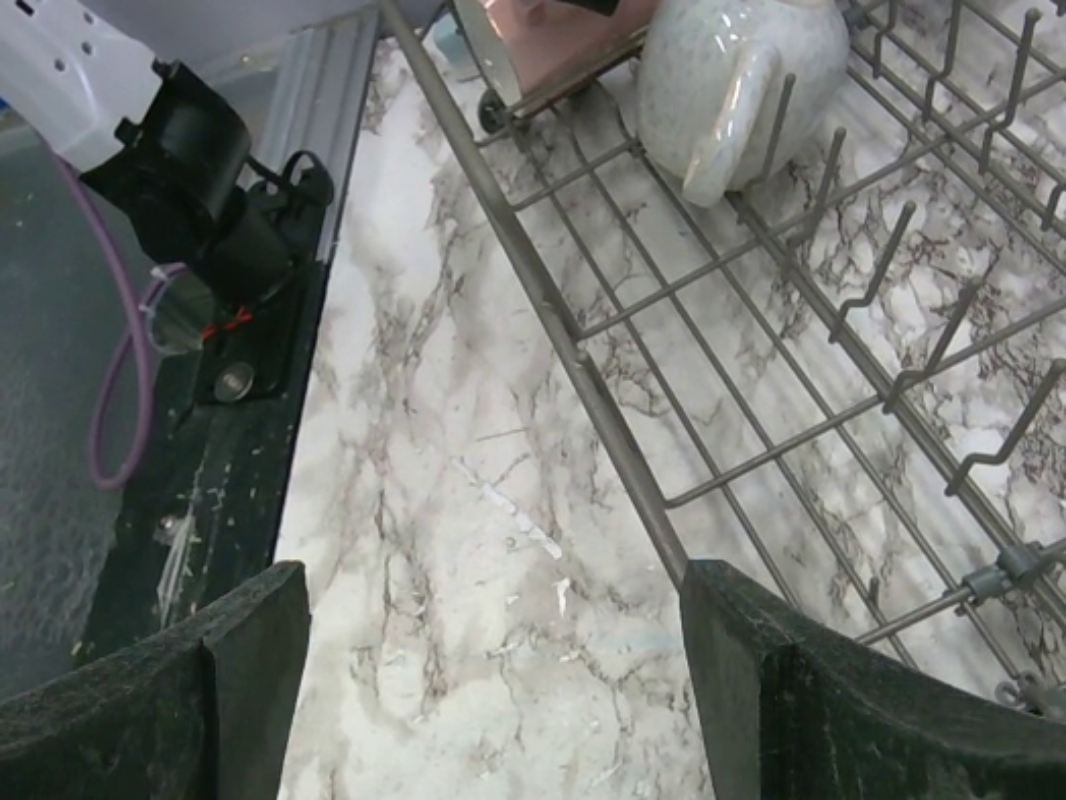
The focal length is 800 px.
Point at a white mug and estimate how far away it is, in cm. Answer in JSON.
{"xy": [725, 43], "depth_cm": 34.7}
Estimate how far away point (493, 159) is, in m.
0.54
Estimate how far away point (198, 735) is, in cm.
9.7
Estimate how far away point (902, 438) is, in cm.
36.7
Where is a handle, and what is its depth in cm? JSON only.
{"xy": [717, 157], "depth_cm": 35.2}
